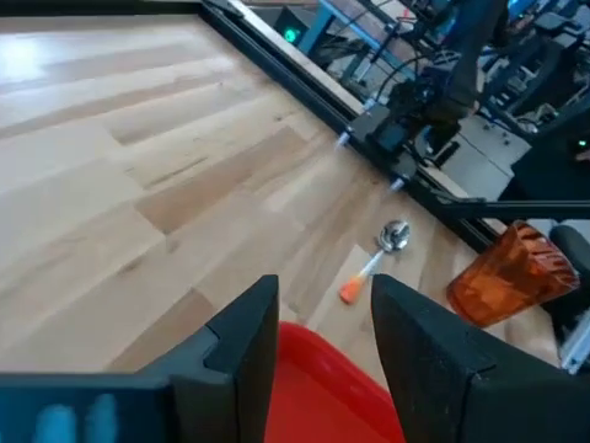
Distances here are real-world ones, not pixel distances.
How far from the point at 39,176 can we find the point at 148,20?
0.343 metres

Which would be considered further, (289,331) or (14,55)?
(14,55)

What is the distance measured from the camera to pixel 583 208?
0.524 meters

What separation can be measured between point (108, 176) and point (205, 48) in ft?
1.070

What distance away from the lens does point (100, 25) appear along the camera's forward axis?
0.467m

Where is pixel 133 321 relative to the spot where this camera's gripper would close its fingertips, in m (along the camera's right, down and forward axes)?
(-0.116, 0.046, 0.150)

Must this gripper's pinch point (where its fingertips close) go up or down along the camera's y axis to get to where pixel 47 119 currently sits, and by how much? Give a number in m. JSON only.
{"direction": "up", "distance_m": 0.105}

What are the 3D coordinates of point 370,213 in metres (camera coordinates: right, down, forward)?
(0.098, -0.010, 0.518)

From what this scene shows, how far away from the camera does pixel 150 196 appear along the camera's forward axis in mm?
337

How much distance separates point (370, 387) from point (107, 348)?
0.187 m

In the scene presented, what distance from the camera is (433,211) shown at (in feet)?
2.021

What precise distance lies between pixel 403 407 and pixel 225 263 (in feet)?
0.859

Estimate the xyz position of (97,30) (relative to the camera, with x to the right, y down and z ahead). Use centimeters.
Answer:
(-22.7, -22.1, 45.6)

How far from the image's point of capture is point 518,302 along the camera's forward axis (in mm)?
440

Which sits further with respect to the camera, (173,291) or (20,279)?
(173,291)

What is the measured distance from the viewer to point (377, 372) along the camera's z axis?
34.3cm

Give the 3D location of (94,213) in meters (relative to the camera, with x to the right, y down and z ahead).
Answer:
(-0.150, -0.006, 0.297)

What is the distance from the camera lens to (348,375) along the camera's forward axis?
29.8 cm

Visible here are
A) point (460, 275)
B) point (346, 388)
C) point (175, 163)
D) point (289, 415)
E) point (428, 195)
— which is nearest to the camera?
point (289, 415)

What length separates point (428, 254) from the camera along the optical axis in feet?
1.735

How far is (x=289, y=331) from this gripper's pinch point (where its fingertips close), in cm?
19.4

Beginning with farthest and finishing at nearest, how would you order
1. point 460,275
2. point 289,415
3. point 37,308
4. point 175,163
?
point 460,275, point 175,163, point 289,415, point 37,308

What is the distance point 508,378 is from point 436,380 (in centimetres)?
1.6

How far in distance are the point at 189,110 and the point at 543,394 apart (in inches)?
18.00

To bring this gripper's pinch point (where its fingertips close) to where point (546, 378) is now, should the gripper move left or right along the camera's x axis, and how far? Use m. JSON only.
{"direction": "right", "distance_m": 0.023}

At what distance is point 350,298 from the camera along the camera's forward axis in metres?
0.385
